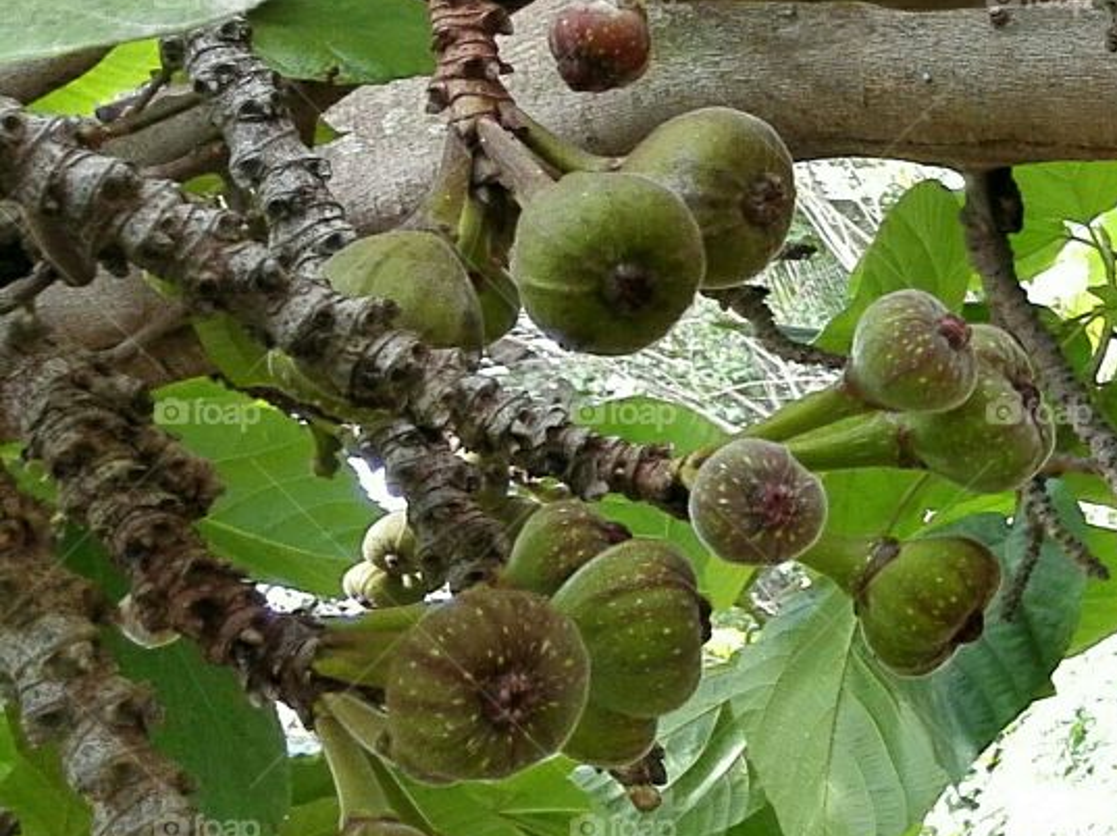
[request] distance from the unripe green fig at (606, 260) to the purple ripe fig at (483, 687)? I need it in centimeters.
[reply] Somewhere around 7.8cm.
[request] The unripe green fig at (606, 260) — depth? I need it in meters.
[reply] 0.617m.
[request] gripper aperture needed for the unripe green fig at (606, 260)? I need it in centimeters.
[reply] Approximately 3.5cm.
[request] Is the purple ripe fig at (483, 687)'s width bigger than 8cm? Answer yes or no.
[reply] no
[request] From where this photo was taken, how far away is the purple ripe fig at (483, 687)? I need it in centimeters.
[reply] I'd say 59.5cm.
